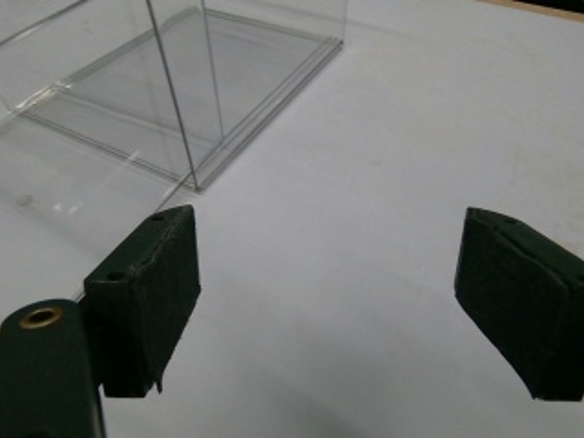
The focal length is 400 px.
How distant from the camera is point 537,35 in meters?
0.33

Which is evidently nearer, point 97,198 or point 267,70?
point 97,198

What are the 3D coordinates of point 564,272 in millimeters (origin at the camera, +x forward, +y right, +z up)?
(69, 48, -9)

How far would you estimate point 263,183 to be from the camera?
0.711 feet

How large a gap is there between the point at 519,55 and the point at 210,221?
0.28 metres

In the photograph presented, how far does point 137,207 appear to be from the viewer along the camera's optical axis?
0.20 m

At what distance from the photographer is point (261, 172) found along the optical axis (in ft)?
0.73

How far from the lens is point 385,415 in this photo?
141 mm

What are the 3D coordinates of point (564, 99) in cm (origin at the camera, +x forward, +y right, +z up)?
(26.9, 18.7, 8.2)

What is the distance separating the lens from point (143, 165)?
0.738ft

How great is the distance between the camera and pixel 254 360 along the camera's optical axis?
6.06 inches

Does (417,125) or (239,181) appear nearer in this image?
(239,181)

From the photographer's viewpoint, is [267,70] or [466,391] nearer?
[466,391]

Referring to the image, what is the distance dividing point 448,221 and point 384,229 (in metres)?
0.03

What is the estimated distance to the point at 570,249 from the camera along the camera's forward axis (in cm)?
18.8

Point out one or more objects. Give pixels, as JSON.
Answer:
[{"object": "clear box", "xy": [183, 83]}]

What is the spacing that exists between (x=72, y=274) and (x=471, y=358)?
0.17 m

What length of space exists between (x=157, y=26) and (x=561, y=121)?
248mm
